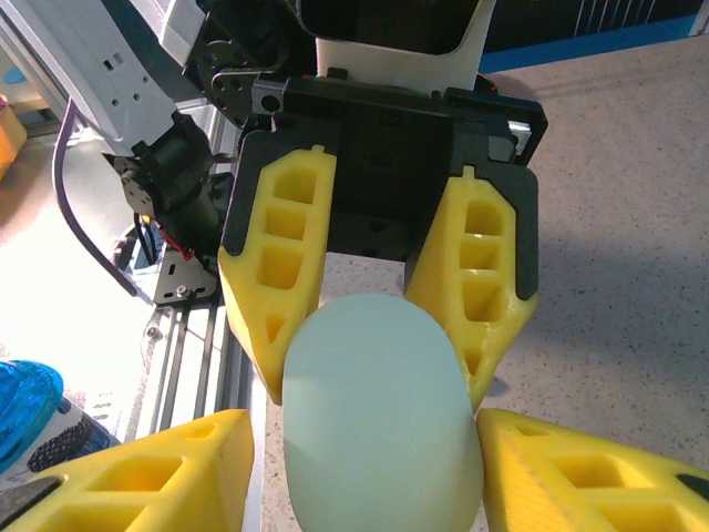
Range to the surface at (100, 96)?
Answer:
Around 12.9 inches.
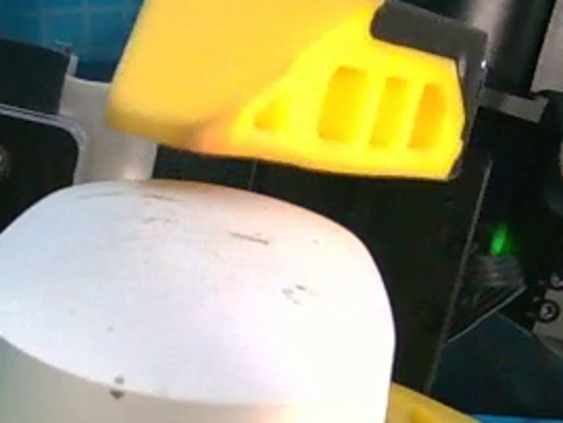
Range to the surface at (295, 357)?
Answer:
Around 2.8 inches.
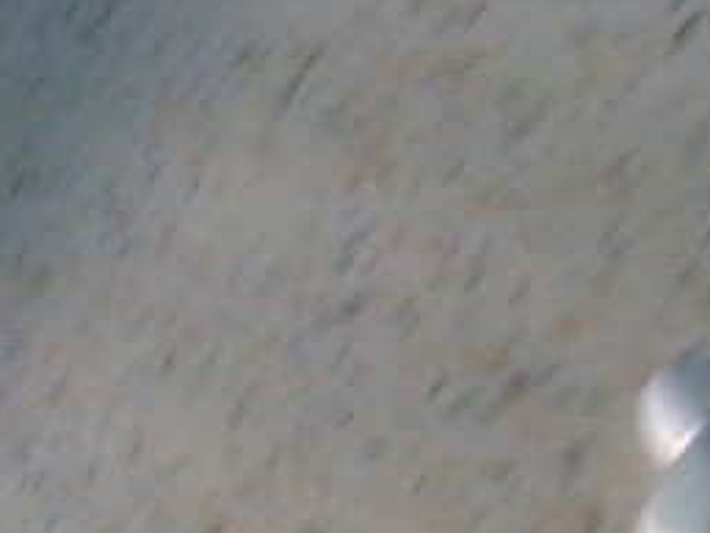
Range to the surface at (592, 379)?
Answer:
Around 5.5 inches.
